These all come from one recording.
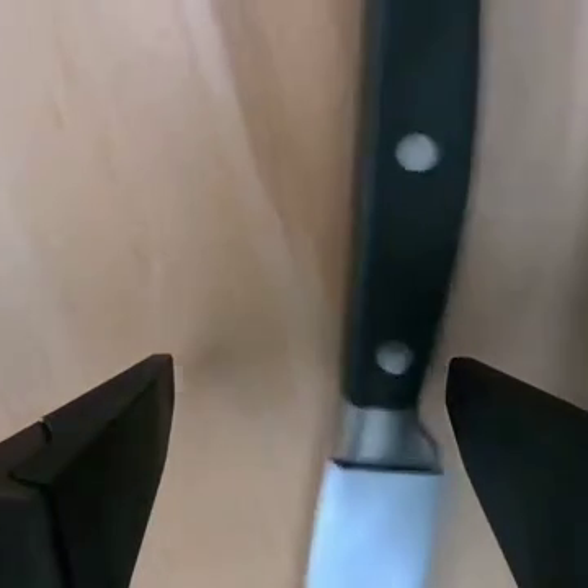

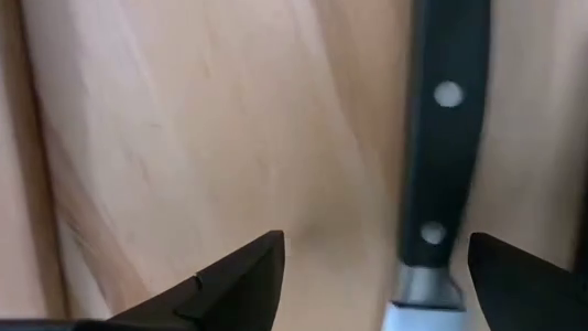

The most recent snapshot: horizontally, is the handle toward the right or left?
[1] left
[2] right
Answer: 2
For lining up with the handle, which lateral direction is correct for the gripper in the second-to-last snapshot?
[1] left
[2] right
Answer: 2
